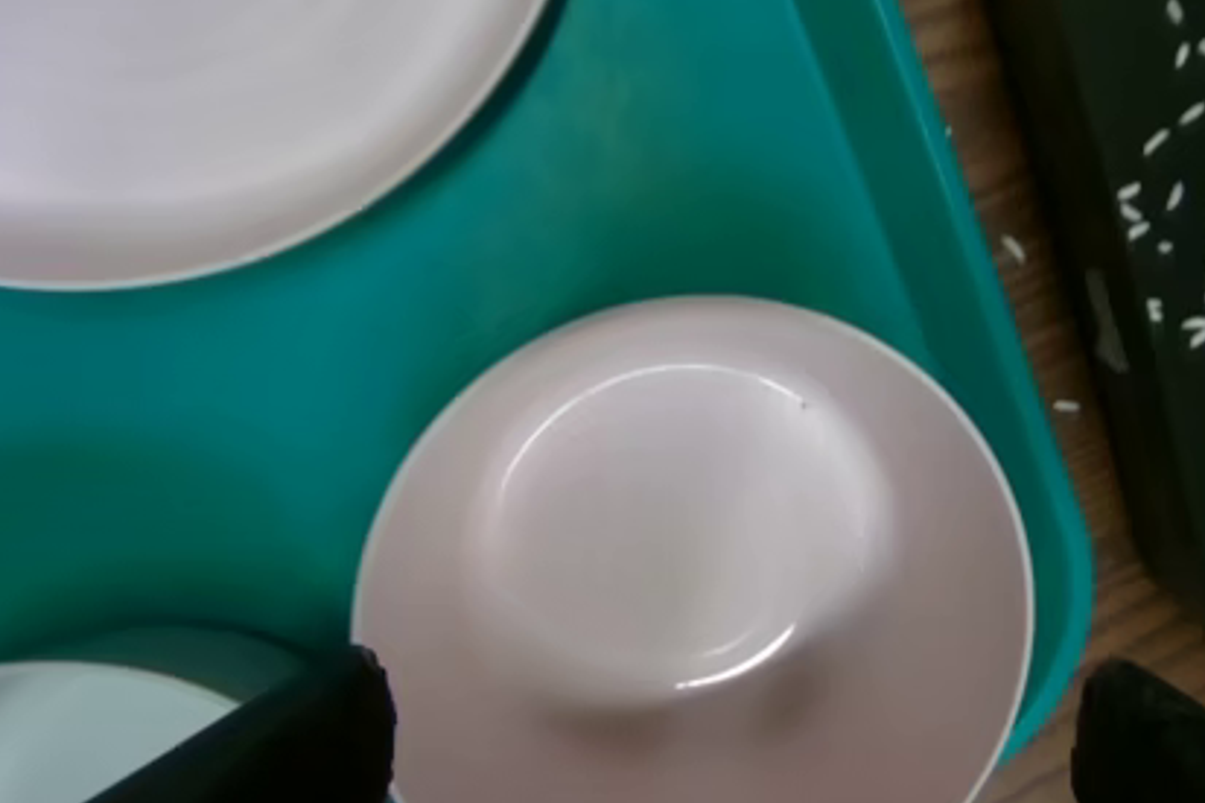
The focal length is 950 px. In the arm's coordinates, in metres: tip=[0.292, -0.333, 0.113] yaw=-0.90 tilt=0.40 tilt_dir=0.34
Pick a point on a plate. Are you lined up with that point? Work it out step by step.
Plate: pixel (124, 13)
Spot straight below the gripper: (661, 476)
Offset right in the image: about -0.107 m
Offset up in the image: about 0.094 m
Image right, in the arm's axes = (cos(yaw), sin(yaw)) = (cos(-0.90), sin(-0.90)) = (0.622, -0.783)
Image up, in the arm's axes = (-sin(yaw), cos(yaw)) = (0.783, 0.622)
Move = offset right * image right + offset up * image up = -0.107 * (0.622, -0.783) + 0.094 * (0.783, 0.622) = (0.007, 0.142) m
Target = tip + move = (0.292, -0.333) + (0.007, 0.142) = (0.299, -0.191) m
Distance to move = sqrt(0.007^2 + 0.142^2) = 0.142 m
Lined up (within 0.02 m)? 0.142 >= 0.02, so no
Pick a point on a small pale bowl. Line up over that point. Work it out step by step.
Small pale bowl: pixel (690, 565)
Spot straight below the gripper: (661, 476)
Offset right in the image: about 0.006 m
Offset up in the image: about -0.020 m
Image right, in the arm's axes = (cos(yaw), sin(yaw)) = (cos(-0.90), sin(-0.90)) = (0.622, -0.783)
Image up, in the arm's axes = (-sin(yaw), cos(yaw)) = (0.783, 0.622)
Move = offset right * image right + offset up * image up = 0.006 * (0.622, -0.783) + (-0.020) * (0.783, 0.622) = (-0.012, -0.017) m
Target = tip + move = (0.292, -0.333) + (-0.012, -0.017) = (0.280, -0.350) m
Distance to move = sqrt((-0.012)^2 + (-0.017)^2) = 0.021 m
Lined up already (within 0.02 m)? 0.021 >= 0.02, so no
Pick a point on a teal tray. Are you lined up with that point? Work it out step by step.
Teal tray: pixel (94, 448)
Spot straight below the gripper: (661, 476)
Offset right in the image: about -0.117 m
Offset up in the image: about 0.007 m
Image right, in the arm's axes = (cos(yaw), sin(yaw)) = (cos(-0.90), sin(-0.90)) = (0.622, -0.783)
Image up, in the arm's axes = (-sin(yaw), cos(yaw)) = (0.783, 0.622)
Move = offset right * image right + offset up * image up = -0.117 * (0.622, -0.783) + 0.007 * (0.783, 0.622) = (-0.067, 0.096) m
Target = tip + move = (0.292, -0.333) + (-0.067, 0.096) = (0.225, -0.237) m
Distance to move = sqrt((-0.067)^2 + 0.096^2) = 0.117 m
Lined up (within 0.02 m)? 0.117 >= 0.02, so no
